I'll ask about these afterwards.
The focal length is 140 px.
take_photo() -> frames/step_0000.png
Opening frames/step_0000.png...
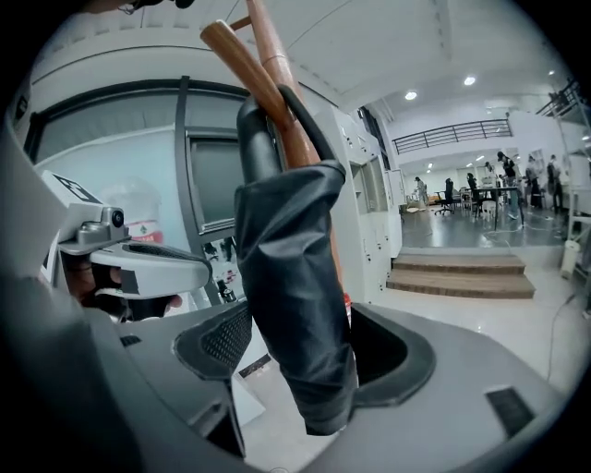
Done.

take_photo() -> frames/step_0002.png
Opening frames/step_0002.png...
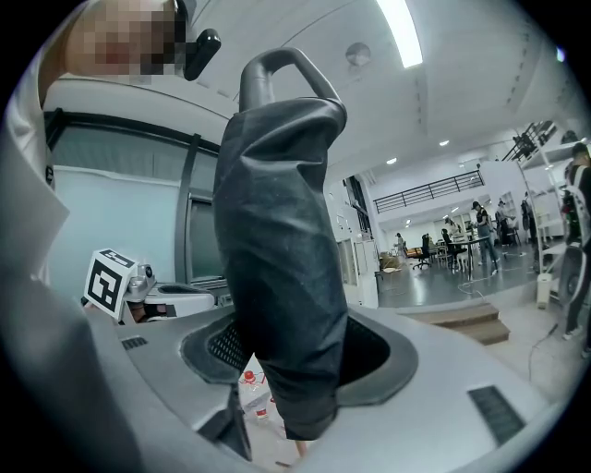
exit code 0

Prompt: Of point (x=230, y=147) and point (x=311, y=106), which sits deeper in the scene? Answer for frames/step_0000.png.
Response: point (x=311, y=106)

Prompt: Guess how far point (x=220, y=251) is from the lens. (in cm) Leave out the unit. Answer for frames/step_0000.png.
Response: 113.6

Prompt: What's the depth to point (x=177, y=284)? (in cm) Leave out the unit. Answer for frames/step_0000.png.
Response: 9.0

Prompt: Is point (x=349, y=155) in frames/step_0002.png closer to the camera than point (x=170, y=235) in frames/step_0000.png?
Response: No

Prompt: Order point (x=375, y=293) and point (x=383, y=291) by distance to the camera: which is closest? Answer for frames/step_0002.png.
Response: point (x=375, y=293)

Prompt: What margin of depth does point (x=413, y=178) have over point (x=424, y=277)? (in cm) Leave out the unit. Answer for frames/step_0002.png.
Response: 239.9

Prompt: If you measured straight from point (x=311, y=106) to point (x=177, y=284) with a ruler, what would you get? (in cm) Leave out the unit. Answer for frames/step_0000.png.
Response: 211.5

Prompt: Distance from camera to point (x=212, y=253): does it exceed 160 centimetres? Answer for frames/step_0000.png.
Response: No

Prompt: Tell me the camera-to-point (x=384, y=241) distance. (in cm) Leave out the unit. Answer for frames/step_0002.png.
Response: 642.1

